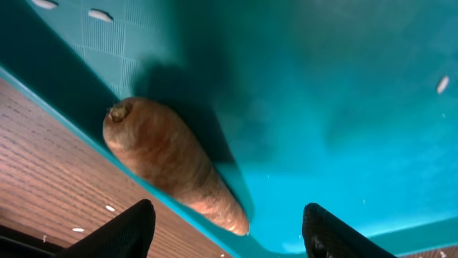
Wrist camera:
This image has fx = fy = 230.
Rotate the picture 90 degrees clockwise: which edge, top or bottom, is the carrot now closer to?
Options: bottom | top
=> top
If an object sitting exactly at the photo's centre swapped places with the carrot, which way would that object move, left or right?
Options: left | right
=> left
